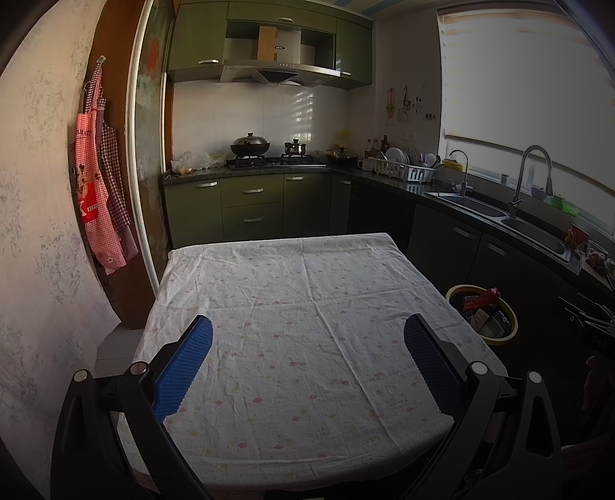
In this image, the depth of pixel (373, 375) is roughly 0.29 metres.
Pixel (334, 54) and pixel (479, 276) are 1.96 metres apart.
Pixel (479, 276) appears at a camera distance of 0.79 metres.
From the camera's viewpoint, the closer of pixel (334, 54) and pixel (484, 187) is pixel (484, 187).
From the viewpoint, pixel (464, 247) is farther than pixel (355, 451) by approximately 0.66 metres.
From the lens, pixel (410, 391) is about 0.26 metres away.
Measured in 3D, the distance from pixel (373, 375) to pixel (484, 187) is 1.45 metres.
